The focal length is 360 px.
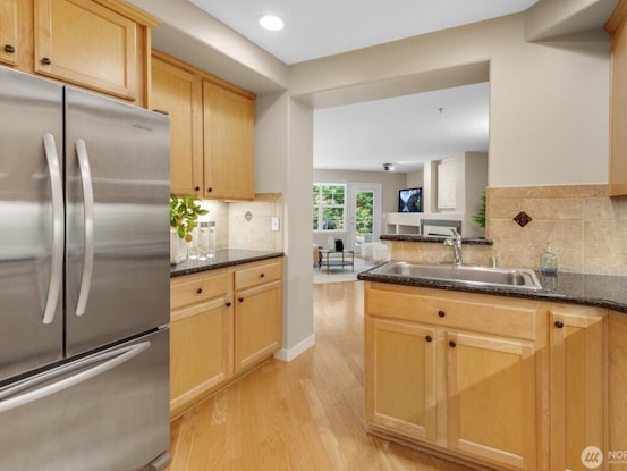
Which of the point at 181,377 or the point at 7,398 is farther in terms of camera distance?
the point at 181,377

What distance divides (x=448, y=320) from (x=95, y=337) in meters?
1.53

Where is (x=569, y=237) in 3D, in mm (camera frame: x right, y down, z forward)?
(1467, 13, 1974)

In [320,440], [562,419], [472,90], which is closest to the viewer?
[562,419]

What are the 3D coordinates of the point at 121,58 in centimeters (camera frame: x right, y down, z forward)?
(-93, -86, 177)

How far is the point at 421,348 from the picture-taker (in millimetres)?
1766

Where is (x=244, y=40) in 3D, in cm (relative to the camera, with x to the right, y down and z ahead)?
(-48, -136, 249)

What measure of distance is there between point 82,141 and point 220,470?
1605 millimetres

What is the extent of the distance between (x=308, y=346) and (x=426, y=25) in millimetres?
2722

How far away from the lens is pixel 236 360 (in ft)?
8.40

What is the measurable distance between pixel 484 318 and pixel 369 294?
1.89 feet

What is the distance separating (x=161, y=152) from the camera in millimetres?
1724

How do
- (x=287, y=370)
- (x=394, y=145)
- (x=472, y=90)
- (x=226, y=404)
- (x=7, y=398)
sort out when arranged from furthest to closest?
1. (x=394, y=145)
2. (x=472, y=90)
3. (x=287, y=370)
4. (x=226, y=404)
5. (x=7, y=398)

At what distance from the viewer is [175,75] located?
7.96ft

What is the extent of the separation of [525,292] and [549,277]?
0.47 m

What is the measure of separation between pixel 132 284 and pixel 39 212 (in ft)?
1.53

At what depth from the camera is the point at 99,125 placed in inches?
57.4

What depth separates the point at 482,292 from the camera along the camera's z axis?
1604 mm

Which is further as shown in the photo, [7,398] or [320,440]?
[320,440]

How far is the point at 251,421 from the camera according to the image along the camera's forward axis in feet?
7.10

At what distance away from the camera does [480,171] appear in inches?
259

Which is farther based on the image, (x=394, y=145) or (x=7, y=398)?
(x=394, y=145)

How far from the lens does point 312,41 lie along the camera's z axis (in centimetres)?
251
